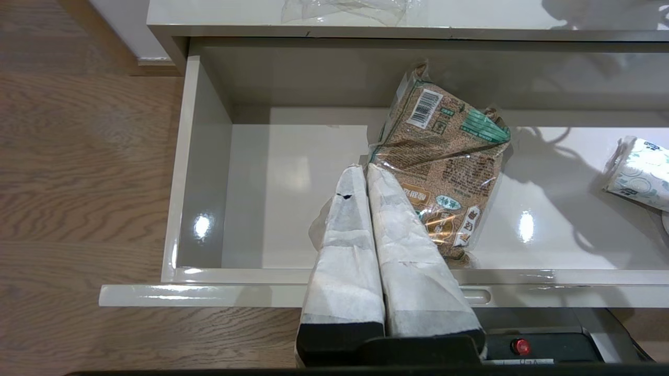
| camera-to-pixel (635, 149) distance | 21 inches |
| Distance (pixel (143, 133), pixel (237, 193)) | 25 inches |
| camera range to pixel (516, 133) | 23 inches |
| sensor-to-pixel (61, 163) distance | 39 inches |
| estimated depth of pixel (35, 16) | 45 inches |
| pixel (143, 133)/pixel (495, 209) farther from lens | Pixel (143, 133) |
| depth of pixel (237, 193) | 21 inches |
